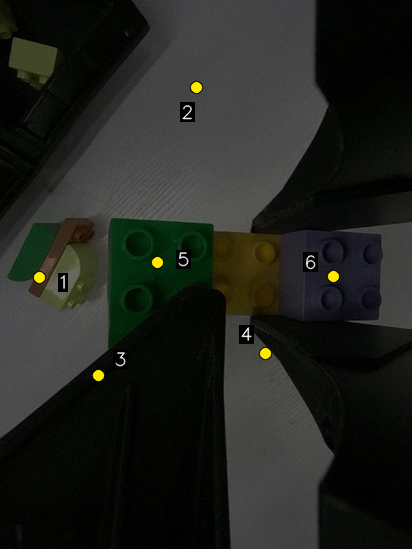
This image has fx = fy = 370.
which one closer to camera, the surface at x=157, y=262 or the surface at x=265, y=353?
The surface at x=157, y=262.

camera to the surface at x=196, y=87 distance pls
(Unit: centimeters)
Roughly 26.7 centimetres.

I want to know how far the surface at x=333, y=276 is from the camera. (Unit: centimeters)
Roughly 12.5 centimetres.

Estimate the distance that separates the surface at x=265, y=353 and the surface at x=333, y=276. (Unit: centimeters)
Roughly 17.4 centimetres.

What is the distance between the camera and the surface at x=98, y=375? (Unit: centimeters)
Roughly 9.0 centimetres.

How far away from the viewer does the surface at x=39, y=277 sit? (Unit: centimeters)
Roughly 26.9 centimetres.

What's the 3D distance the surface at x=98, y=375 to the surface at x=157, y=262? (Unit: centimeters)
Roughly 3.9 centimetres.

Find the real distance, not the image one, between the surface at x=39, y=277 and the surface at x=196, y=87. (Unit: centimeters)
Roughly 17.9 centimetres.

